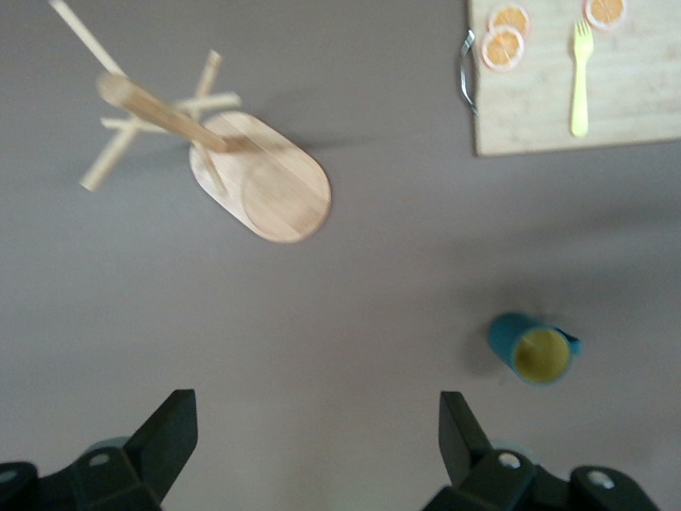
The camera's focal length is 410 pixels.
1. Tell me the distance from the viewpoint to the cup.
approx. 60.8 cm
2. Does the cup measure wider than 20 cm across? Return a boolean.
false
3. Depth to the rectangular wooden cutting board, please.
approx. 58.9 cm
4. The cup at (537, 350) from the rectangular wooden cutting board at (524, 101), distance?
approx. 36.3 cm
